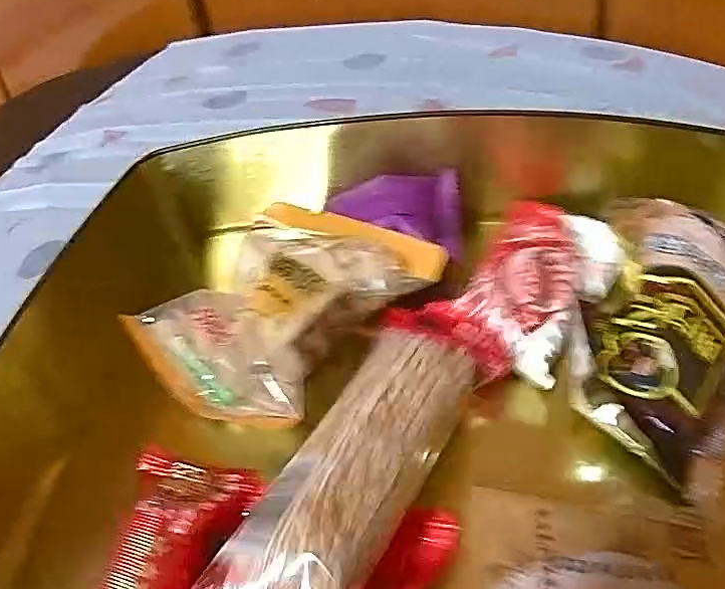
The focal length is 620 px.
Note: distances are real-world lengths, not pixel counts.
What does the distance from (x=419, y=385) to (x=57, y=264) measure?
14.1cm

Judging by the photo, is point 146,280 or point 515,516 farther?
point 146,280

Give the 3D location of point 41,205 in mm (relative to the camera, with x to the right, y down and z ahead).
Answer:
(-204, -70, 363)

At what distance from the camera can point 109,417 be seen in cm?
21.1

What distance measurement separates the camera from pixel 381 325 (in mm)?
192

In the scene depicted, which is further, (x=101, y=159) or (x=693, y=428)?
(x=101, y=159)

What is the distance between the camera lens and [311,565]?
0.393ft

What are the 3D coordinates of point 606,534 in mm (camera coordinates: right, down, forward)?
(58, 54, 129)

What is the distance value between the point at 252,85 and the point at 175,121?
59mm

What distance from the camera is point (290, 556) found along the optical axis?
121mm

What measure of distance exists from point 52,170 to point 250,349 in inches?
12.39

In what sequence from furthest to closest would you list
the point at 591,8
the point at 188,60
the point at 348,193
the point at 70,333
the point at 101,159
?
the point at 188,60
the point at 591,8
the point at 101,159
the point at 348,193
the point at 70,333

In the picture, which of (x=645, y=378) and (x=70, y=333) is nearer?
(x=645, y=378)

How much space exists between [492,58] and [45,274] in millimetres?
316

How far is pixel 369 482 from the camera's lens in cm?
13.6

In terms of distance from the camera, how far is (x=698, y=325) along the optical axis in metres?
0.162

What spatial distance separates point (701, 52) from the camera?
0.415m

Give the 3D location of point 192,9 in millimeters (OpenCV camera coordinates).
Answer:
(-174, -309, 585)

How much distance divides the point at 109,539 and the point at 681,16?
49.9cm

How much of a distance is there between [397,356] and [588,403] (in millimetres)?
57

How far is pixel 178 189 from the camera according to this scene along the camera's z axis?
0.892 ft

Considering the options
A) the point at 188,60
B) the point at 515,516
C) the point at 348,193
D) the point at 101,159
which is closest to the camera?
the point at 515,516

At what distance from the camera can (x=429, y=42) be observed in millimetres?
439
